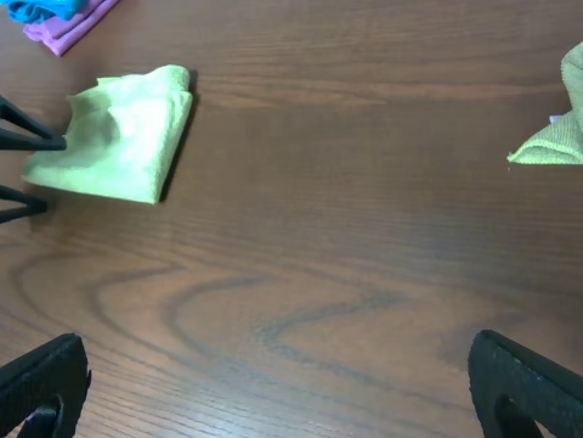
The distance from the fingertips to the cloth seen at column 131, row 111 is 16.0 inches.
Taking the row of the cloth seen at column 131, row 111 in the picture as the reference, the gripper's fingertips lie below it.
